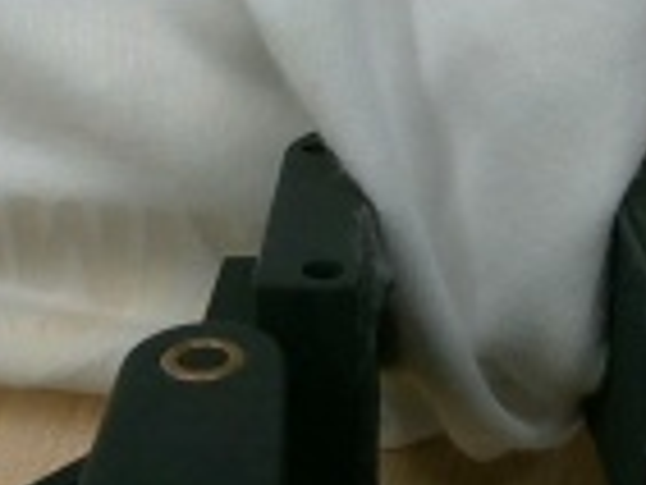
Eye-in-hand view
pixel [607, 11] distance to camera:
8 centimeters
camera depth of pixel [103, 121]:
10 centimeters
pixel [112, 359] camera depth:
10 centimeters
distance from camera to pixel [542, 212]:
8 centimeters
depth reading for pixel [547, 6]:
8 centimeters
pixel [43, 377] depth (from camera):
10 centimeters
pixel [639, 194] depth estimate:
8 centimeters
